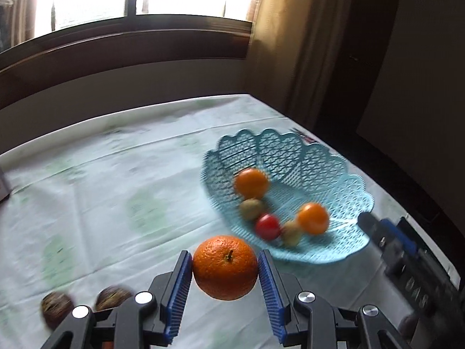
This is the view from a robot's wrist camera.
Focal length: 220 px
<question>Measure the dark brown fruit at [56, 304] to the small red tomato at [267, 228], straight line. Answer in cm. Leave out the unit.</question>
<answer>22.4</answer>
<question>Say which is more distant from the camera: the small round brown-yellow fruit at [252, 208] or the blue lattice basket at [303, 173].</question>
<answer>blue lattice basket</answer>
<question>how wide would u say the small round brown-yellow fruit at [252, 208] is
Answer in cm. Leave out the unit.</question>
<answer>3.0</answer>
